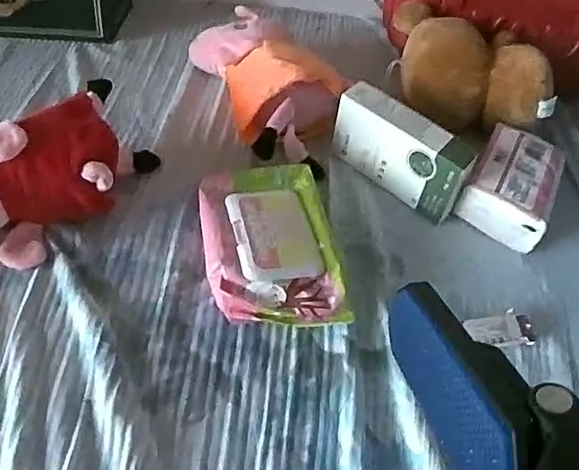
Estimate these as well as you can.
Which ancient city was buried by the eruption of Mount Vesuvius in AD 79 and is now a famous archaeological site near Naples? The city was Pompeii.
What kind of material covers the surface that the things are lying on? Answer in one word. Fabric
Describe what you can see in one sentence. Several soft toys, a pink and green packet with a white lid and a couple of small boxes are spread out, with part of a gripper at the lower right.
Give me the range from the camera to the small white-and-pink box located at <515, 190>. 475mm.
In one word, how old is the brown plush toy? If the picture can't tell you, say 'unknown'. Unknown
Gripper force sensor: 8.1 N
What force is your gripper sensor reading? My gripper force sensor reads 8.1 N.
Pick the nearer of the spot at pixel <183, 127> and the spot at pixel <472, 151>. The spot at pixel <472, 151>.
